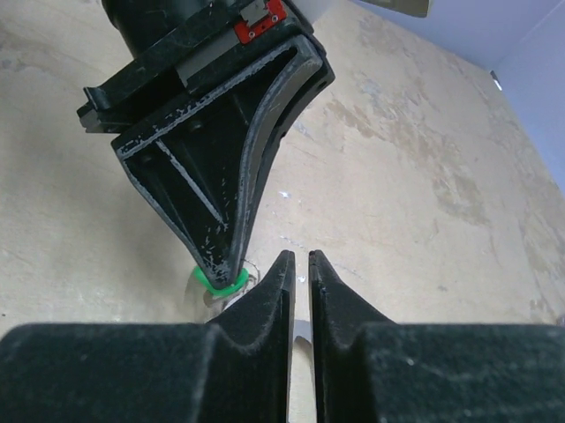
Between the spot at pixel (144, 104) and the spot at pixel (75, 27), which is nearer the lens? The spot at pixel (144, 104), by the look of it.
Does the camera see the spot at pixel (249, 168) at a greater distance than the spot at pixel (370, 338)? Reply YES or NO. YES.
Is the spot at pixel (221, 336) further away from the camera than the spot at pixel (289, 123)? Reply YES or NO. NO.
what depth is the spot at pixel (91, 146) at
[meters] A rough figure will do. It's about 0.25 m away.
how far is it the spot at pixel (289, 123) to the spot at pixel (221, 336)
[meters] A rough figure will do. My estimate is 0.16 m.
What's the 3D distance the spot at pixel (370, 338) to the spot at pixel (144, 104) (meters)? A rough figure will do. I get 0.16 m.
